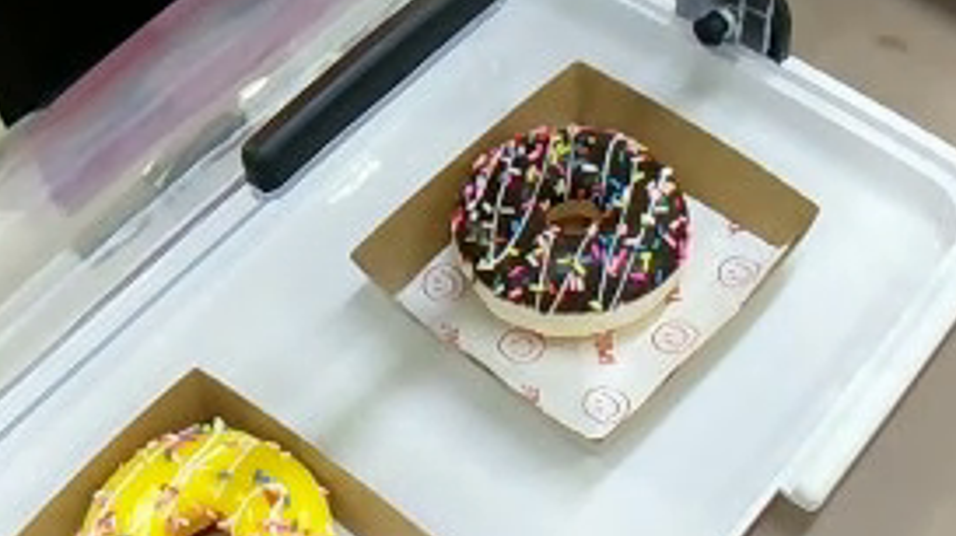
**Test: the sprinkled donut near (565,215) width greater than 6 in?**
no

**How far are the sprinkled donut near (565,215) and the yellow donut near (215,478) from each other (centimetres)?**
about 16.8 cm

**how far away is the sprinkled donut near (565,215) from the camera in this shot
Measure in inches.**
about 19.2 in

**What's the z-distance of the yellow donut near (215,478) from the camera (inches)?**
about 17.7 in

